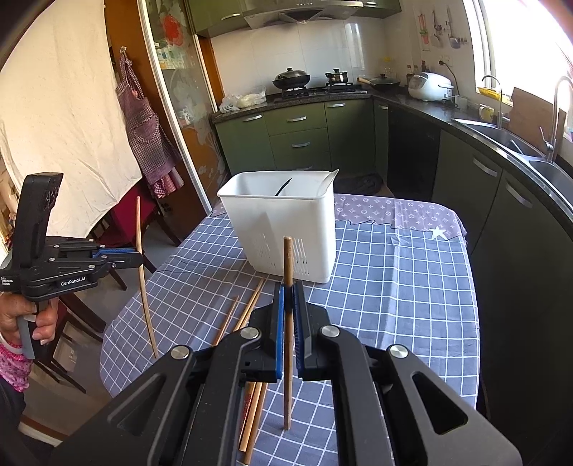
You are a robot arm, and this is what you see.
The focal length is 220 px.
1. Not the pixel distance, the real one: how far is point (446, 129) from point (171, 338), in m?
1.133 metres
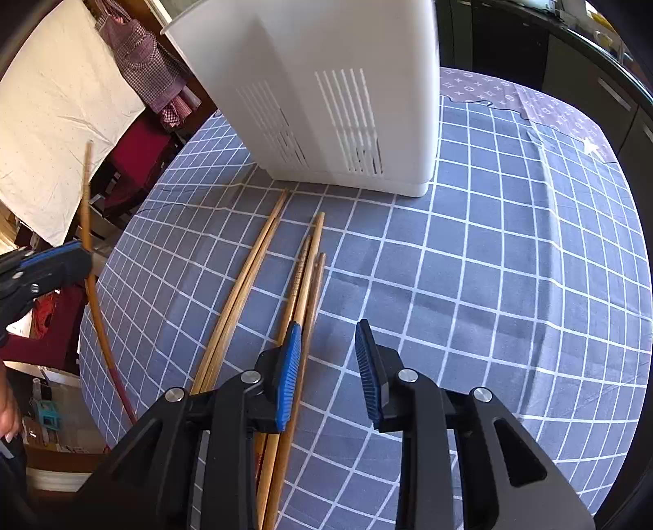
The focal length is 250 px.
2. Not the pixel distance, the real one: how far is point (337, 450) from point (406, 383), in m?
0.077 metres
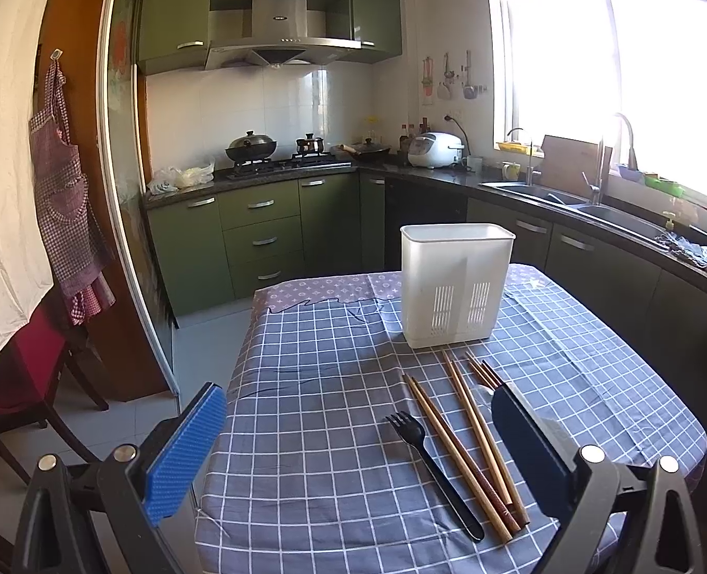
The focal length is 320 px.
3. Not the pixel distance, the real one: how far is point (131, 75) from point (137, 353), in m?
1.507 metres
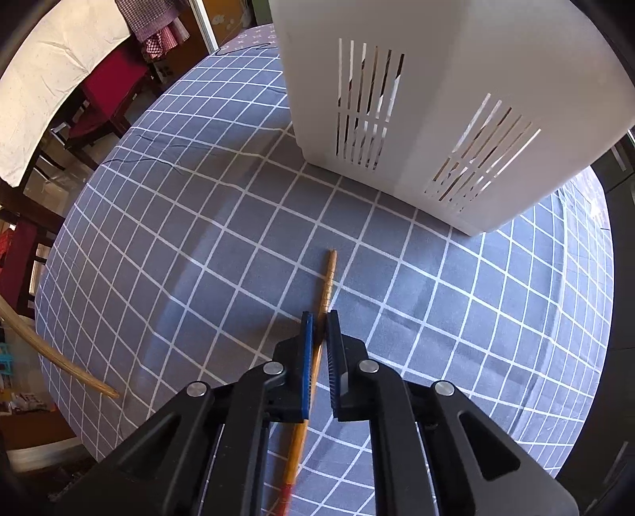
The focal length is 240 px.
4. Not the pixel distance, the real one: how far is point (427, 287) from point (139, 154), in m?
0.264 metres
